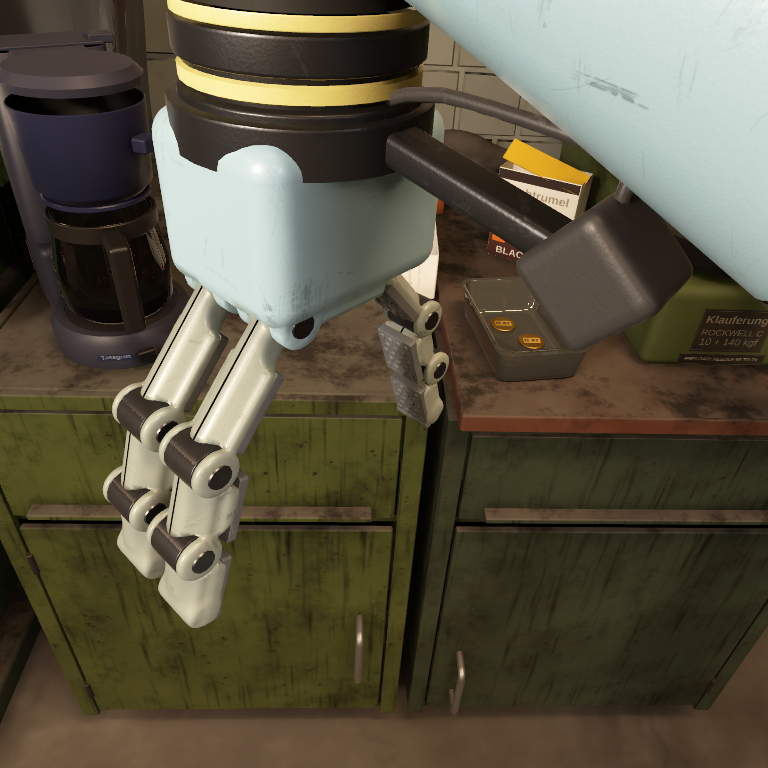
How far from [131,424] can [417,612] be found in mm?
927

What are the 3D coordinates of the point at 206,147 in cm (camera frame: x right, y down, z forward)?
(-4.1, -5.5, 15.2)

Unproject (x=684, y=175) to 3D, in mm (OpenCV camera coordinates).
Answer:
(40, -28, 87)

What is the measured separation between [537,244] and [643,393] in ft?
2.269

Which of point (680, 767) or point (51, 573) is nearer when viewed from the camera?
point (51, 573)

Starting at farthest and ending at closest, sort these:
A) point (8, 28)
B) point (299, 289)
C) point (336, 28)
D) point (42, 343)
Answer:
point (8, 28)
point (42, 343)
point (299, 289)
point (336, 28)

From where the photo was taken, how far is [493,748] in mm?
1193

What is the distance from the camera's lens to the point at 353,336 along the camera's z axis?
2.755 ft

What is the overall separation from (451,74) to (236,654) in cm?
112.1

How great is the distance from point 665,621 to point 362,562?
1.639 ft

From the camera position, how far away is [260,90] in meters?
0.143

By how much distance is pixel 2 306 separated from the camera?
4.109 ft

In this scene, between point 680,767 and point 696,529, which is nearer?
point 696,529

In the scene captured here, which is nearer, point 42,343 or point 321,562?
point 42,343

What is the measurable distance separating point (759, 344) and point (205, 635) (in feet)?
2.883

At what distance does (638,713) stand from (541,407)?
0.855m

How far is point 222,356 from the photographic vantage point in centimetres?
79.1

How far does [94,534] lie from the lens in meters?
0.856

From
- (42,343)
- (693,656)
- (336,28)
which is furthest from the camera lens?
(693,656)

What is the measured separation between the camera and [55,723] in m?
1.192

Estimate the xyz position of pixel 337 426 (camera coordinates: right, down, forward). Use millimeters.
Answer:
(-54, 49, 757)

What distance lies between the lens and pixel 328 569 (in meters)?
0.916

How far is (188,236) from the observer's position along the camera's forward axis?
0.580 ft
